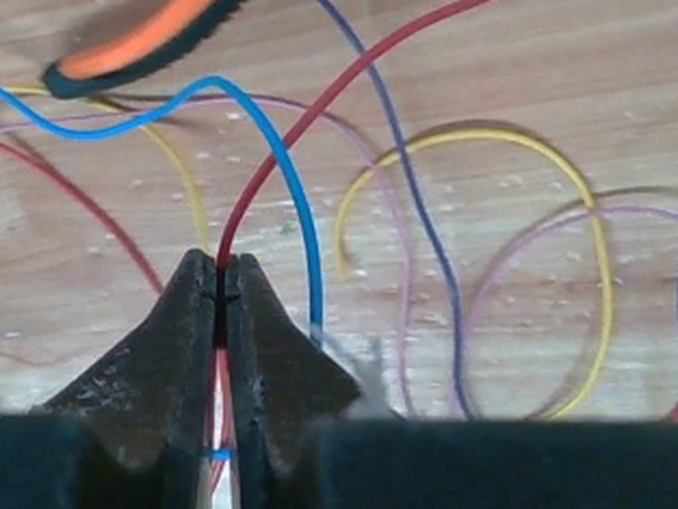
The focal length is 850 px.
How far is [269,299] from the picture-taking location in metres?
0.12

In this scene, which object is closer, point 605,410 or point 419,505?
point 419,505

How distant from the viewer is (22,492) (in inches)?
1.27

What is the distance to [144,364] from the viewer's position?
9.3 centimetres

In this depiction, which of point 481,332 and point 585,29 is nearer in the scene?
point 585,29

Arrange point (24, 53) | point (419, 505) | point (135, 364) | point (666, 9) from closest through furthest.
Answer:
point (419, 505) → point (135, 364) → point (666, 9) → point (24, 53)

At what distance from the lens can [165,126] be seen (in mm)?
215

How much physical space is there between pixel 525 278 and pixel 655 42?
2.47 inches

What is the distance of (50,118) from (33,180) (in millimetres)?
19

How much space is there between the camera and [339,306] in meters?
0.23

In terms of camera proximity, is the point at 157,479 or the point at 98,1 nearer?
the point at 157,479

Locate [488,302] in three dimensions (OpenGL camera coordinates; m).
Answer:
(0.037, -0.011, -0.219)

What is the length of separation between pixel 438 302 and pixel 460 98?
52 mm

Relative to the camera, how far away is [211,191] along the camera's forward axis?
0.719 ft

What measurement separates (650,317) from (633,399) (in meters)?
0.02

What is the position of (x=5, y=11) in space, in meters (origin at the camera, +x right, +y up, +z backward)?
(-0.088, 0.064, -0.210)

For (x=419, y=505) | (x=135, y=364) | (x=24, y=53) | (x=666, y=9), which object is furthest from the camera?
(x=24, y=53)

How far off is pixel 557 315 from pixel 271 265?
2.84 inches

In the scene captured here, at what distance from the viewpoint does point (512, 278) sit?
21.6 cm

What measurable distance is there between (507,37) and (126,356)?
13.4 cm

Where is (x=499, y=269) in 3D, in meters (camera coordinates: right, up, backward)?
(0.039, -0.003, -0.216)

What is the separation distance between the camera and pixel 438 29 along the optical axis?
198mm

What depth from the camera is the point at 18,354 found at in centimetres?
24.6
